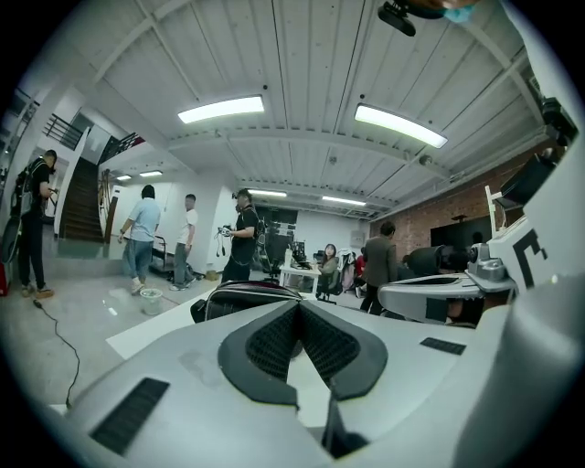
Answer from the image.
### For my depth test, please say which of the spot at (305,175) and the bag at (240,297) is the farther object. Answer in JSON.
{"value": "spot at (305,175)"}

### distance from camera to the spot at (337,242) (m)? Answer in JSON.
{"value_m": 4.57}

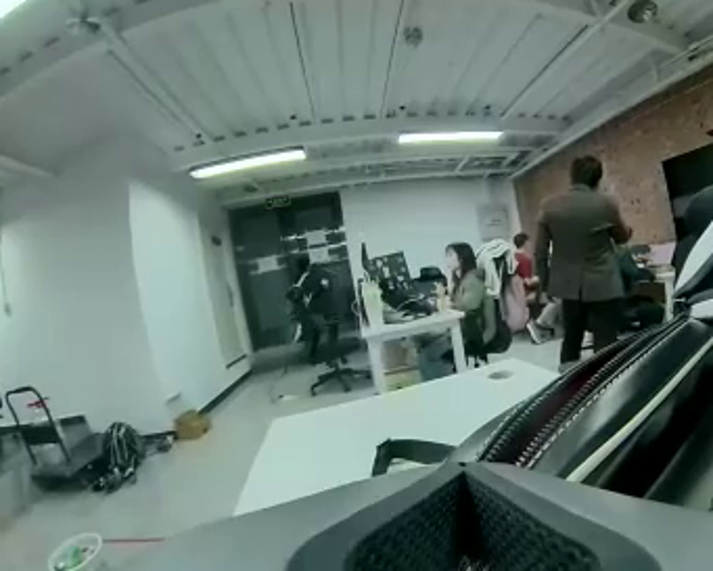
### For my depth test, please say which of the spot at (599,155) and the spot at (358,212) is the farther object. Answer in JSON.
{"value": "spot at (358,212)"}

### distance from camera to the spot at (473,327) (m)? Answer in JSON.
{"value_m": 2.06}

